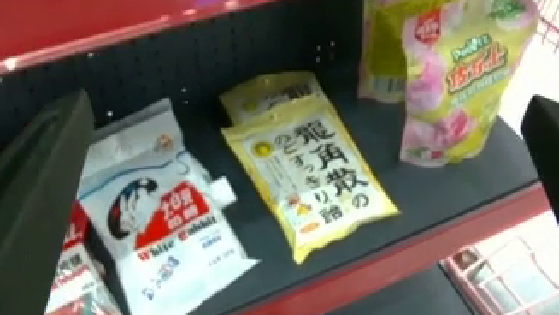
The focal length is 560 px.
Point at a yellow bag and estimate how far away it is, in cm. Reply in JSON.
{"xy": [294, 148], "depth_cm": 66.0}
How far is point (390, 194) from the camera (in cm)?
65.1
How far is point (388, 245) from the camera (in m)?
0.611
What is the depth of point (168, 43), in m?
0.663
